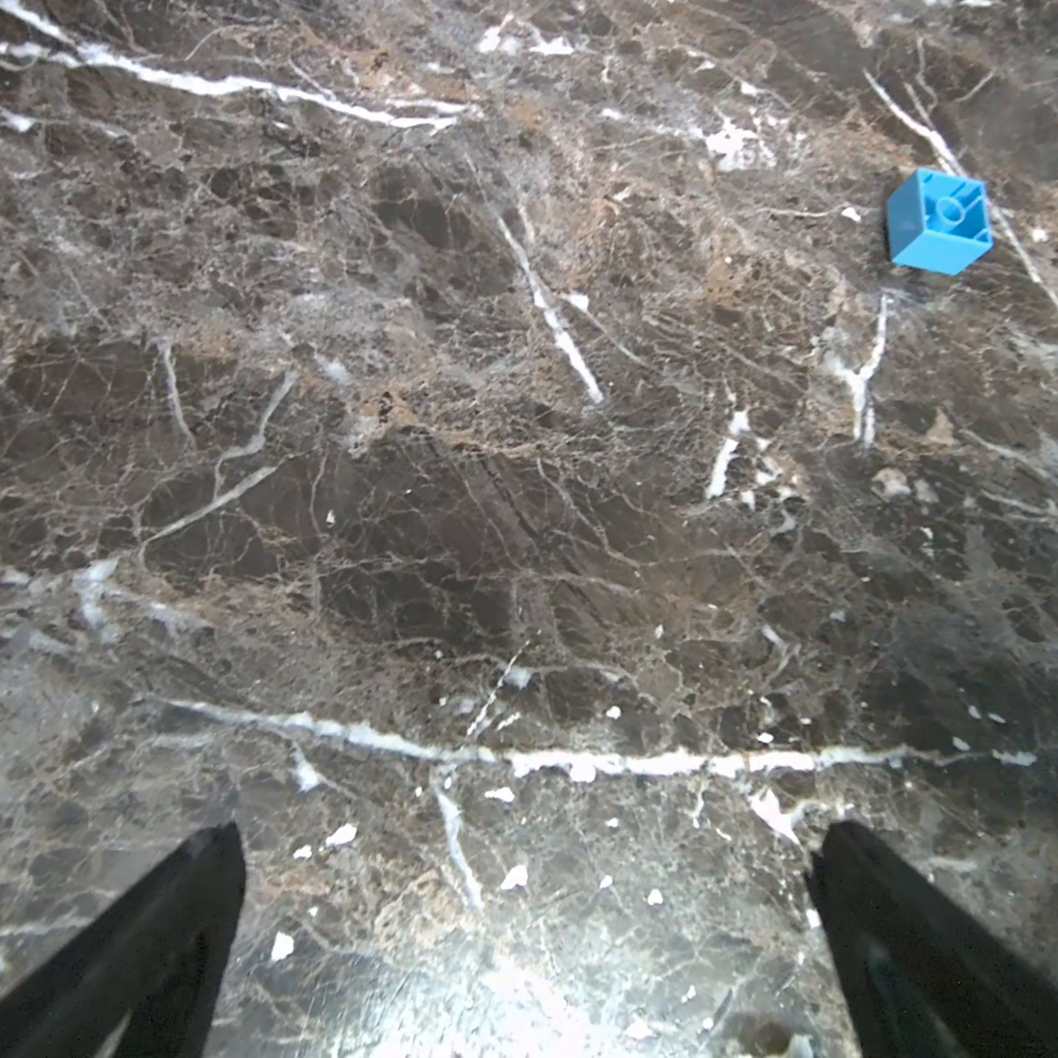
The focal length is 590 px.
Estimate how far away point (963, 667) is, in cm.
22.4
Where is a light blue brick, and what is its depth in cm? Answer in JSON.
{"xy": [936, 207], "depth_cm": 25.4}
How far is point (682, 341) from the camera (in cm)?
24.2
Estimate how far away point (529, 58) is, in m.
0.27
